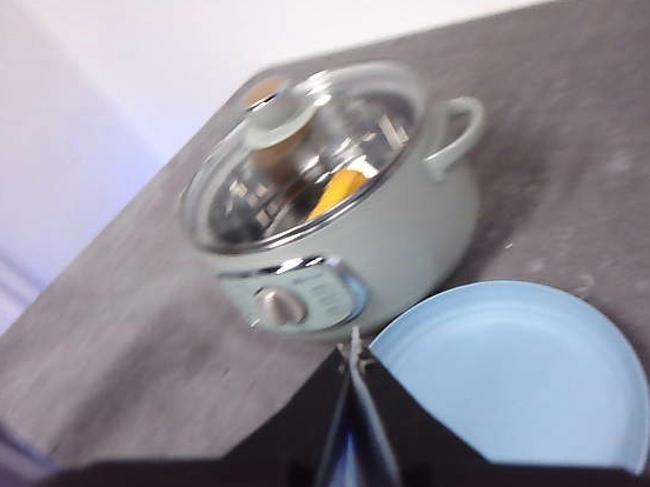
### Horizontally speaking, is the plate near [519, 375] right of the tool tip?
yes

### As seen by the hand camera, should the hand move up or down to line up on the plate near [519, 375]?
down

